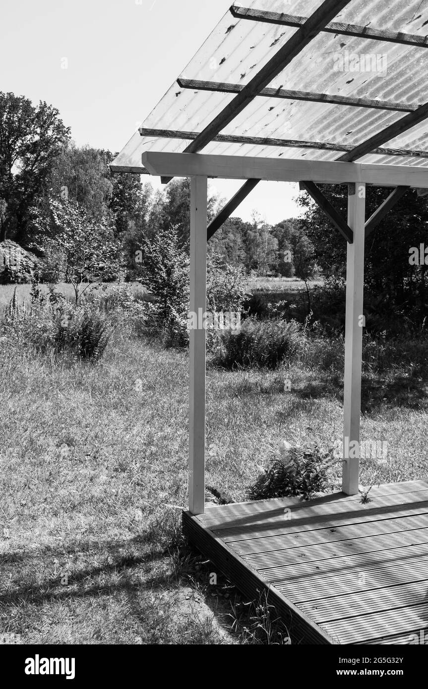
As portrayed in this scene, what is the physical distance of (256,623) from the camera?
2801 millimetres

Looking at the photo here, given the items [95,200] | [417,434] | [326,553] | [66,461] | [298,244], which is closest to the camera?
[326,553]

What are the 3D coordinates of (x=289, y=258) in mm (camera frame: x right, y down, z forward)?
(1160, -1332, 8664)

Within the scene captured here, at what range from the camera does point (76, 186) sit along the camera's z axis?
96.1ft

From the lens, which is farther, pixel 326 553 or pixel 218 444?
pixel 218 444

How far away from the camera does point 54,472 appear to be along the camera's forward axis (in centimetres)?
505

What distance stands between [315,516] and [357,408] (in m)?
0.84

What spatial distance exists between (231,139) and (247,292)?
8.53 meters

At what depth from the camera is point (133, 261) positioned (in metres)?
28.0

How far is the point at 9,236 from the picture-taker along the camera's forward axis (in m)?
32.9

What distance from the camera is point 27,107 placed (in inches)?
1442

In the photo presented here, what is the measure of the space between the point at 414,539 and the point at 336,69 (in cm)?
274

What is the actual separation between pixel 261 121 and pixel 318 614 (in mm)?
2716

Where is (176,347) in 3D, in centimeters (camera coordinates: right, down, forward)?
(-71, 6, 1058)

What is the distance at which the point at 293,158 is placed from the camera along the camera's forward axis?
3.78 metres

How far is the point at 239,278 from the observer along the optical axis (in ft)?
39.2

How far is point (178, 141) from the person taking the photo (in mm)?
3578

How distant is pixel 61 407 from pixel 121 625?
12.7 feet

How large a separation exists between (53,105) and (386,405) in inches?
1451

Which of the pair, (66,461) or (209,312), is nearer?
(66,461)

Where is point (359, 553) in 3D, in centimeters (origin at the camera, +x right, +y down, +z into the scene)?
(84, 121, 326)
